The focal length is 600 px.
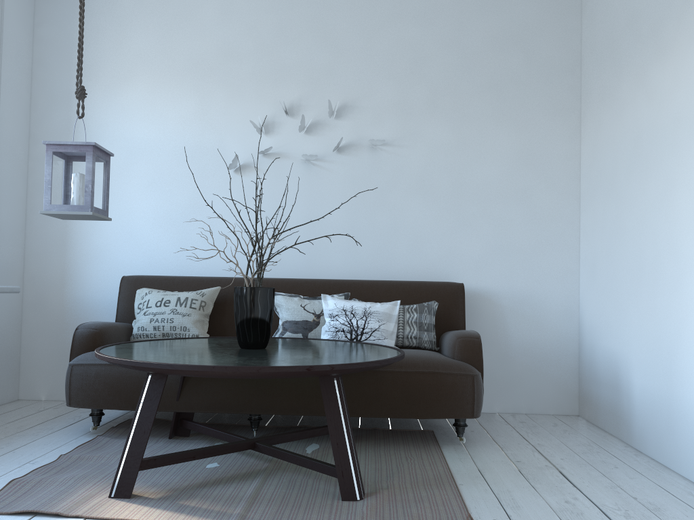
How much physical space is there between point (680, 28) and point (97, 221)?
11.4ft

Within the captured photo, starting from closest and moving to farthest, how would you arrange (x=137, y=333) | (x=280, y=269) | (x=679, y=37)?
(x=679, y=37)
(x=137, y=333)
(x=280, y=269)

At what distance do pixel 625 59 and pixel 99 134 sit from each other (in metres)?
3.26

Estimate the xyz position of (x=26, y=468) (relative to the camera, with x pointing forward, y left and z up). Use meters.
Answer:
(2.47, 1.32, -0.81)

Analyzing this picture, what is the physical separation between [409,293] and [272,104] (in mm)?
1555

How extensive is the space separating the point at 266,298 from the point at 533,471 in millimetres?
1372

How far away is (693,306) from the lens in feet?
8.24

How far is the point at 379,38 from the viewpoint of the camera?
3.98m

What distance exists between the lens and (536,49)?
3.94 m

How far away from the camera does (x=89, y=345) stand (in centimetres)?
316

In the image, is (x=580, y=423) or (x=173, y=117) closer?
(x=580, y=423)

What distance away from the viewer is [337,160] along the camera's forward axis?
156 inches

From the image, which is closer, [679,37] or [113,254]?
[679,37]

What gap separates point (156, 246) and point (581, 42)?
3.10 metres

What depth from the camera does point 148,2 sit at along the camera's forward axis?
4039 millimetres

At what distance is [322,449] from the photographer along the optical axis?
2858 millimetres

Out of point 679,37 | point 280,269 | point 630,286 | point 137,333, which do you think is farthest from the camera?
point 280,269

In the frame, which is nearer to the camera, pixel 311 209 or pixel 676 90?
pixel 676 90

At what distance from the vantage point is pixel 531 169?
12.8 feet

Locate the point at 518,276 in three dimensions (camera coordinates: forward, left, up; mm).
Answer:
(3887, -1111, -36)

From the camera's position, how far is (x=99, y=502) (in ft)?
6.87

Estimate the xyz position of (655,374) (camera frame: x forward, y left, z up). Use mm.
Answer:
(2837, -1454, -490)

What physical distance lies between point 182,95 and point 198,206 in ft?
2.47
